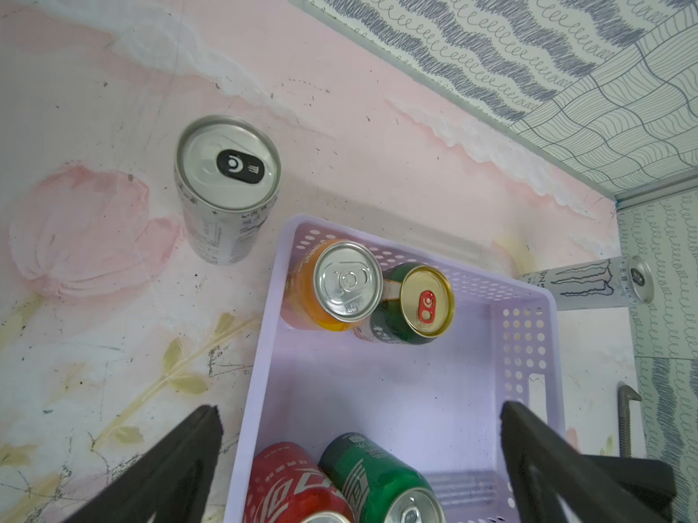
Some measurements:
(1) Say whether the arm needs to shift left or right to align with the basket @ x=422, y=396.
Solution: Looks like right.
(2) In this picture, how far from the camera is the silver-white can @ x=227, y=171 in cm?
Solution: It's 16.0 centimetres away.
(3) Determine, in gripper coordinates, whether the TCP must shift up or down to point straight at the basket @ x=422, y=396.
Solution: In the end effector's frame, pointing straight at the basket @ x=422, y=396 requires the gripper to move down.
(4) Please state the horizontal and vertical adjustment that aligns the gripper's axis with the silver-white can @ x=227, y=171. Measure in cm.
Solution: 7.2 centimetres to the left and 5.4 centimetres up, then it's aligned.
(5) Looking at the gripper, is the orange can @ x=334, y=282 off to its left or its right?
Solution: Left for the orange can @ x=334, y=282.
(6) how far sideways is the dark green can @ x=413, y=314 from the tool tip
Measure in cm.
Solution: 4.2 centimetres to the right to line up with the dark green can @ x=413, y=314.
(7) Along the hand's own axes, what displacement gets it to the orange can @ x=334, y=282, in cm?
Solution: Using the gripper's own axes, the move from the fingertips to the orange can @ x=334, y=282 is 1.8 centimetres to the left, 2.1 centimetres down and 11.4 centimetres forward.
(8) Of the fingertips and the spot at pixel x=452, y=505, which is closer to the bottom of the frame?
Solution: The spot at pixel x=452, y=505 is nearer the bottom of the frame than the fingertips.
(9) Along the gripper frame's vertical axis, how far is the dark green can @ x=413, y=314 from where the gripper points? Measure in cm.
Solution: The TCP, moving up or down in the gripper frame to center on the dark green can @ x=413, y=314, needs to go 5.6 centimetres down.
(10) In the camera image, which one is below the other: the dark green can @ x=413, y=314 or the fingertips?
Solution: The fingertips appear below the dark green can @ x=413, y=314 in the camera image.
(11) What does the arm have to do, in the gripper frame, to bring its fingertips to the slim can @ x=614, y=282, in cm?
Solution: Measured from the fingertips in the end effector's frame, the slim can @ x=614, y=282 lies 30.0 centimetres to the right, 9.5 centimetres down and 23.2 centimetres forward.
